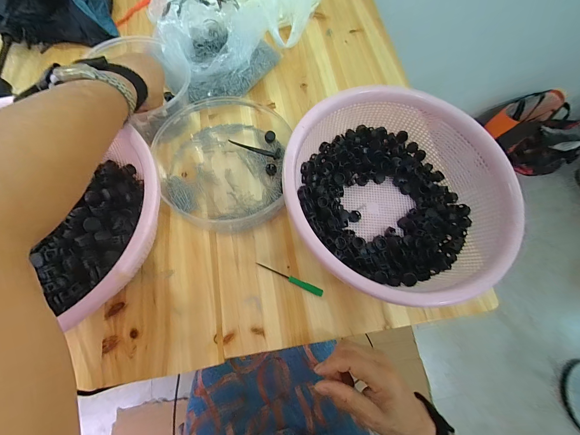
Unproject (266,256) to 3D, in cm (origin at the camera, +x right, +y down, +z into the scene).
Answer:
(-3.3, 5.5, 35.3)

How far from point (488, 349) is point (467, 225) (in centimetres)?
105.7

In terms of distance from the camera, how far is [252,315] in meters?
0.325

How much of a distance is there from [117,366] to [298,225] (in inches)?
10.81

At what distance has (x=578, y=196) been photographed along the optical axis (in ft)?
4.064

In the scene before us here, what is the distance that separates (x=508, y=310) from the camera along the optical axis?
1.205m

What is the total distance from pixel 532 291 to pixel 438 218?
119.3 centimetres

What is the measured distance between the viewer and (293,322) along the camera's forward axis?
324 millimetres

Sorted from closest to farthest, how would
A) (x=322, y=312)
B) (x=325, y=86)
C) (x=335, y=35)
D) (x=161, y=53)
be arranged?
(x=322, y=312)
(x=161, y=53)
(x=325, y=86)
(x=335, y=35)

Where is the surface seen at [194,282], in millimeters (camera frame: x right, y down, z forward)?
(-127, 87, 335)

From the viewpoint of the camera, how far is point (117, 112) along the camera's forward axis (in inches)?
9.74

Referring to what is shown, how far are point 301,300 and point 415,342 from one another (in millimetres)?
938

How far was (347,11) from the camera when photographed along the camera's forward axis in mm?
574

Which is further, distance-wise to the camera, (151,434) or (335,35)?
(151,434)

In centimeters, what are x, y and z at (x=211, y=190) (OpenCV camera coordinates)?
(-11.8, -4.1, 37.7)

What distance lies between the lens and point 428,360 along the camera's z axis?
1010 mm

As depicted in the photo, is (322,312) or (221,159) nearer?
(322,312)

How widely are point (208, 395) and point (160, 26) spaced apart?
66.3 centimetres

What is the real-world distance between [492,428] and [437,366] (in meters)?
0.250

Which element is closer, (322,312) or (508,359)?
(322,312)

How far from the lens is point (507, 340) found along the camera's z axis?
1.041m

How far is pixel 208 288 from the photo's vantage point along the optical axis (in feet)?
1.091

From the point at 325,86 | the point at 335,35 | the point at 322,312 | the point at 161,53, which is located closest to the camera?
the point at 322,312
